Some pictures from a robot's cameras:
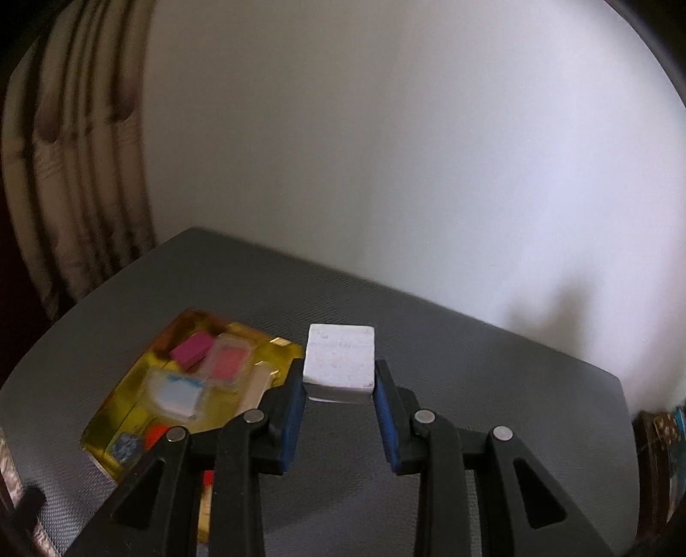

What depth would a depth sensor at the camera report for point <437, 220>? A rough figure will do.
Point <437, 220> sits about 435 millimeters away.
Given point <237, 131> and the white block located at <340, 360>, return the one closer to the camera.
It's the white block located at <340, 360>.
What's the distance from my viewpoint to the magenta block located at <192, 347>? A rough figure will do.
The camera is 323 millimeters from the magenta block located at <192, 347>.
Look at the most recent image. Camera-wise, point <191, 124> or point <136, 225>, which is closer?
Point <191, 124> is in front.
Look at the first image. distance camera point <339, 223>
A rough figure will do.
Point <339, 223> sits about 508 millimeters away.
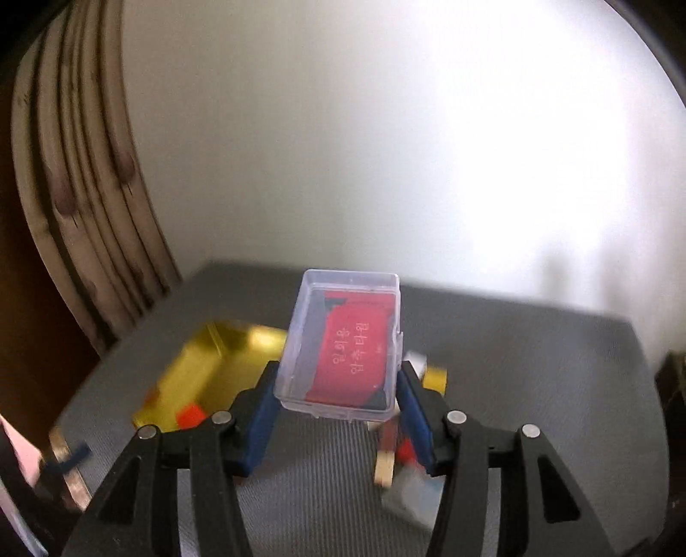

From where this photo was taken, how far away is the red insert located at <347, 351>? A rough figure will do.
Around 110 millimeters.
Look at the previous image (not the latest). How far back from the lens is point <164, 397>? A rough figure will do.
Estimated at 243 millimeters.
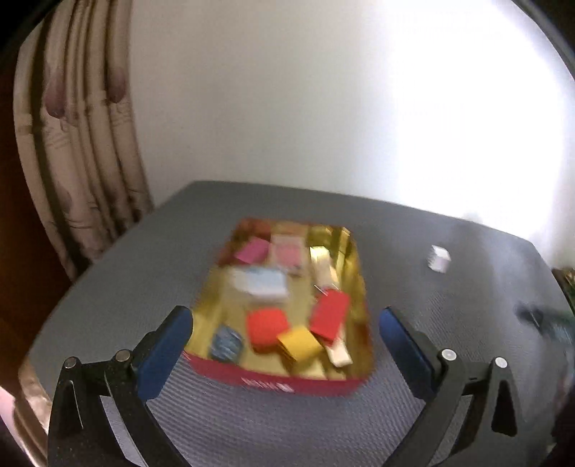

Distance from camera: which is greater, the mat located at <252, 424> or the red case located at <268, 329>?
The red case is further.
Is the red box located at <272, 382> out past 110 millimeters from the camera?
yes
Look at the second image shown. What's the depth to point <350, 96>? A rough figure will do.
About 409 millimeters from the camera.
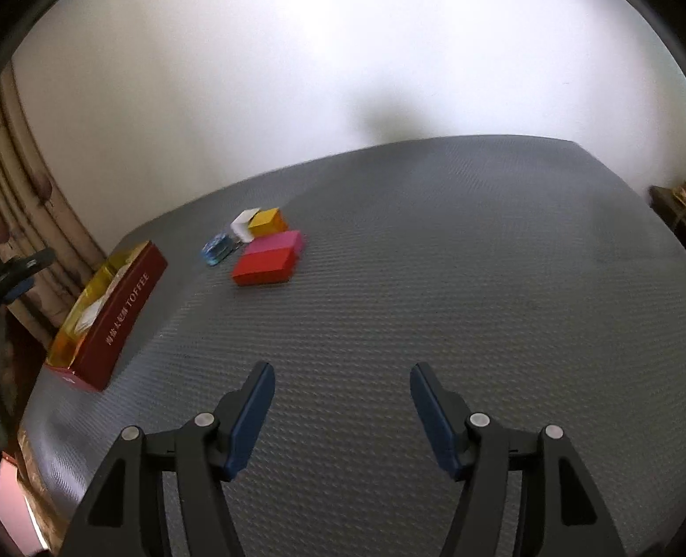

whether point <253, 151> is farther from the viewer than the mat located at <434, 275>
yes
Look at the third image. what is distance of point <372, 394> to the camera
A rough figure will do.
Somewhere near 193 millimeters.
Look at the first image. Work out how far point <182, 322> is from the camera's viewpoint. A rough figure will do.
It's about 324 millimeters away.
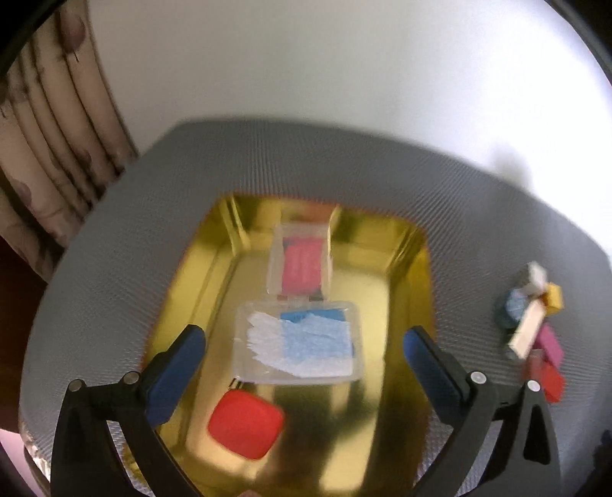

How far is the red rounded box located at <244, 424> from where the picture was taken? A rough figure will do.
It's 124 millimeters away.
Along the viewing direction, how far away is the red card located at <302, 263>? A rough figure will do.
I'd estimate 191 millimeters.
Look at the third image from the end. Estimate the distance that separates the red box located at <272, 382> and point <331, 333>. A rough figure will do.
About 78 millimeters apart.
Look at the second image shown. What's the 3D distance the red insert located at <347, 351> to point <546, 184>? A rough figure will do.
Approximately 533 millimeters.
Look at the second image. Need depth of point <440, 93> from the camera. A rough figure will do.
Estimated at 353 millimeters.
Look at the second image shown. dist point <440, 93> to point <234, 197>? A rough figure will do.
That's roughly 550 millimeters.
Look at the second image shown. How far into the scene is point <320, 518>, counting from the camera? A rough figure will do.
Estimated at 212 millimeters.
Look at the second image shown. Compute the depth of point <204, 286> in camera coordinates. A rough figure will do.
Approximately 642 millimeters.
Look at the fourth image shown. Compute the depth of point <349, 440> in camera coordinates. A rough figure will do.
123 millimeters, roughly.
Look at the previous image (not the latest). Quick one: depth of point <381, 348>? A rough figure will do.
That's 160 millimeters.
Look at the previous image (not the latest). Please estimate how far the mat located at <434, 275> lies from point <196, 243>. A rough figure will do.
I get 332 millimeters.
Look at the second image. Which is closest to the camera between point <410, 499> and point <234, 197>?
It looks like point <410, 499> is nearer.
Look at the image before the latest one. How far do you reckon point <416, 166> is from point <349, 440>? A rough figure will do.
Estimated: 326 millimeters.
